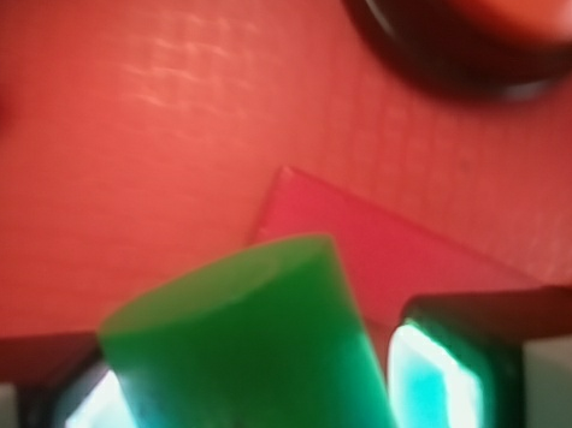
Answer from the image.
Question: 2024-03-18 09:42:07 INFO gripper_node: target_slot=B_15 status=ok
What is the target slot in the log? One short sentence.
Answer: The target slot is B_15.

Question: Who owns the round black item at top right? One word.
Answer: Unknown

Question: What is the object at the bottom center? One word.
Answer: Block

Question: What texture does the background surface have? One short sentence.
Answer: It has a faint grid-like texture.

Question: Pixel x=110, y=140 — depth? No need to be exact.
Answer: 11 centimetres

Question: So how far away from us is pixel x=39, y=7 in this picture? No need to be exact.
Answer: 11 centimetres

